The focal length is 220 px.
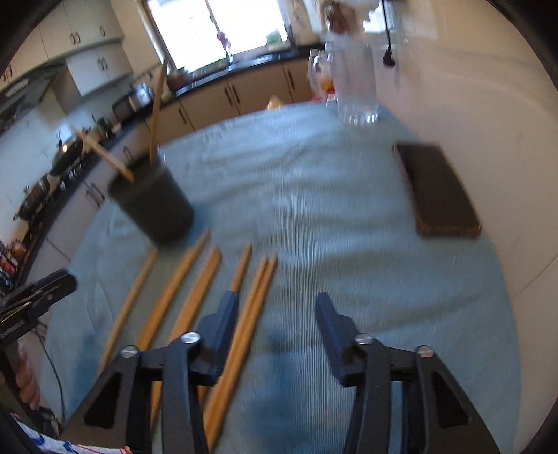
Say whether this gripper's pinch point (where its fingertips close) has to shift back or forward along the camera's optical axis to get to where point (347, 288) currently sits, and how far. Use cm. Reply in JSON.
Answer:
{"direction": "forward", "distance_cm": 3.2}

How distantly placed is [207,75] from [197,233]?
1.875 metres

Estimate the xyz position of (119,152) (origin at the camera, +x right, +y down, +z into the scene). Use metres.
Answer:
(-1.008, -0.577, 1.029)

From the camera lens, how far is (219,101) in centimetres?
117.9

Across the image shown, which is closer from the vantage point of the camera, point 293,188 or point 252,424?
point 252,424

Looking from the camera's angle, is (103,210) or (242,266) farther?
(103,210)

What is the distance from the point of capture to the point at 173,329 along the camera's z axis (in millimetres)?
176

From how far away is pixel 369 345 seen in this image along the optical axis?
0.072 meters

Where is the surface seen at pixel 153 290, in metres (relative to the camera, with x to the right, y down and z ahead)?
(-0.139, 0.055, 0.212)

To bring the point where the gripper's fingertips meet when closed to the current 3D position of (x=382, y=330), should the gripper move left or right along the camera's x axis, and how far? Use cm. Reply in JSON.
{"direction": "right", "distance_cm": 7.7}

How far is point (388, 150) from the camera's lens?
25.2 cm

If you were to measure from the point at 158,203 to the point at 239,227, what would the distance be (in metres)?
0.096

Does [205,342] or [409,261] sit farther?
[409,261]

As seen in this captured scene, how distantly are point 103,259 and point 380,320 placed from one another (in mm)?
398

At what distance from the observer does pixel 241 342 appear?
5.98 inches

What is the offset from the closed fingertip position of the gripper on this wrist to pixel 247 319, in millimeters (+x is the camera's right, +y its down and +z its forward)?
(-24, 26, 34)

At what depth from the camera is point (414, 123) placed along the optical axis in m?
0.410

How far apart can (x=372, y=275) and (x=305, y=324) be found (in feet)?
0.221

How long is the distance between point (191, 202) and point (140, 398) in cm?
27.7

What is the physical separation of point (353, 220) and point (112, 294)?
1.035ft

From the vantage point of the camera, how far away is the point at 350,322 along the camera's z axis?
9.1 cm

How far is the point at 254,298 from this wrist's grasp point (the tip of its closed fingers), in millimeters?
50

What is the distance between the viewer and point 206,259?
0.709ft

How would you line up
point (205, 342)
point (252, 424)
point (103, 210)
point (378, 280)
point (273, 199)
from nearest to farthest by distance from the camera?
point (205, 342)
point (252, 424)
point (378, 280)
point (273, 199)
point (103, 210)

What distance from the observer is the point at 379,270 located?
161 mm

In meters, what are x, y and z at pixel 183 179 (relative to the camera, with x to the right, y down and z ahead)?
(-0.162, -0.109, 0.343)

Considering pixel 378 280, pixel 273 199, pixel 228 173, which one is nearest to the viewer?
pixel 378 280
